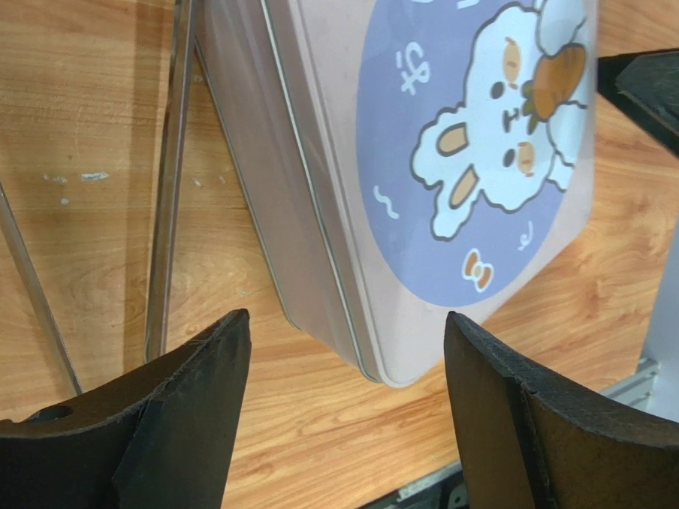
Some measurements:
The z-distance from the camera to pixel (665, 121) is 18.9 cm.
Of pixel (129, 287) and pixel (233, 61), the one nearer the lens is pixel (233, 61).
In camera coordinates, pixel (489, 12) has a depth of 18.8 cm.
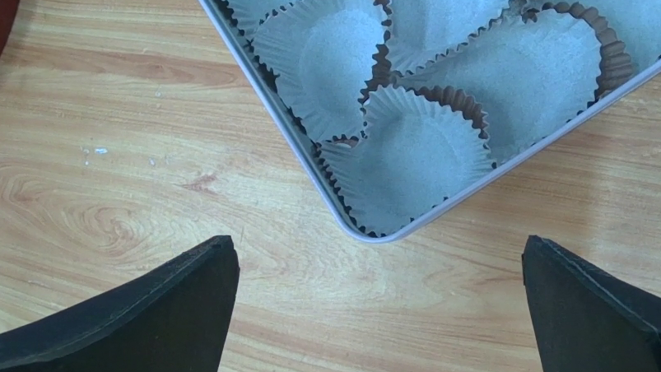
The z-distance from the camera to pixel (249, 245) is 30.7 cm.
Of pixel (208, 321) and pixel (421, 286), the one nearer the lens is pixel (208, 321).
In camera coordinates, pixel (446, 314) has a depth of 26.7 cm.
